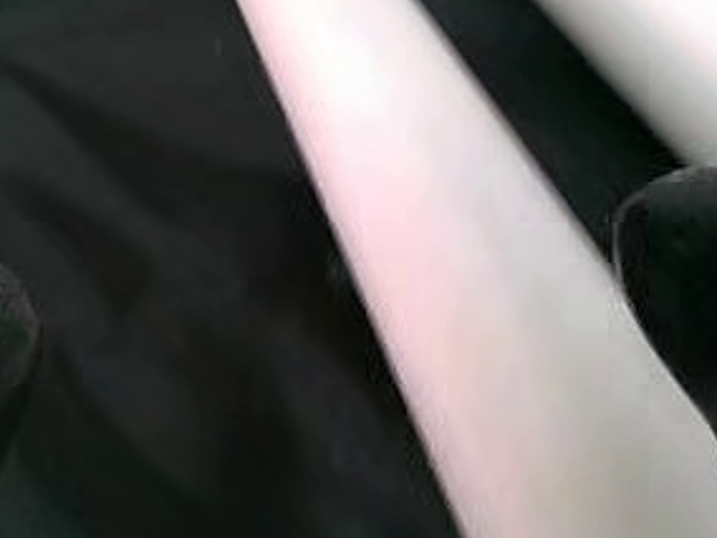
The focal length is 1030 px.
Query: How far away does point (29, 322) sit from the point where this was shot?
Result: 9.4 cm
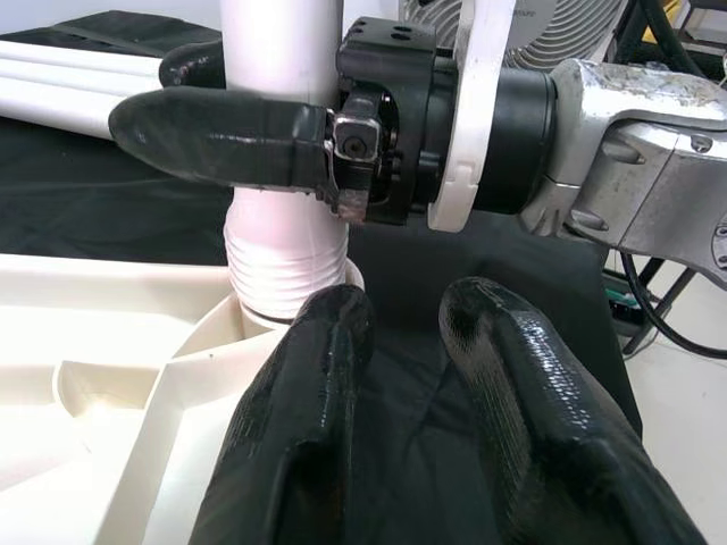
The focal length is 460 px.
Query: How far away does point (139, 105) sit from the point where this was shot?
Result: 11.5 cm
